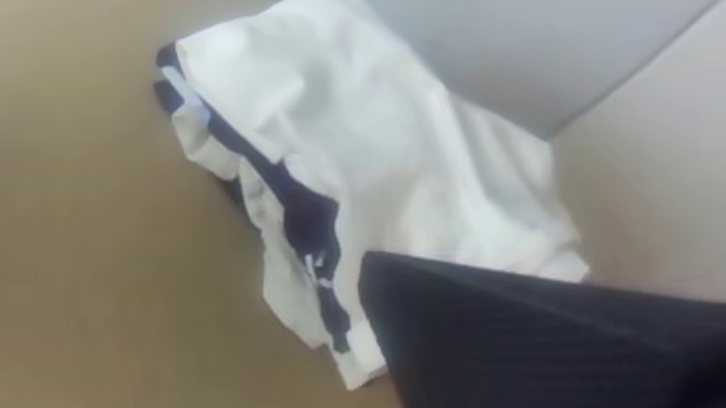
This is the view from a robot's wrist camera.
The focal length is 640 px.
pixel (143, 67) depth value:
47.0 cm
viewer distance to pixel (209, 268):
44.0 cm
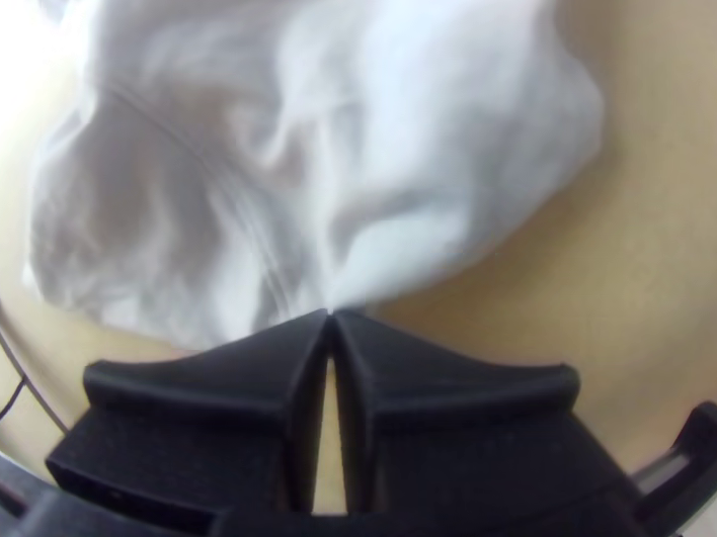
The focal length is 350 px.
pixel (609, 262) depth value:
13.0 cm
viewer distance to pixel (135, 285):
13.9 cm
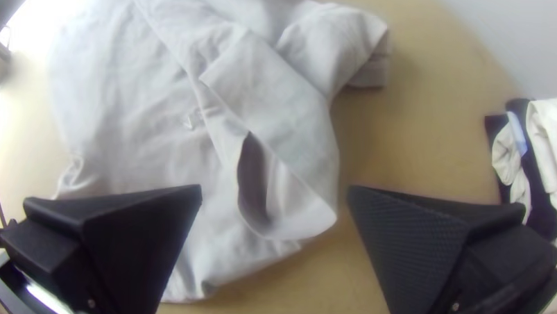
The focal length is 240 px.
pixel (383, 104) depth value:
22.0 cm
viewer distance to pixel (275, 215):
17.0 cm
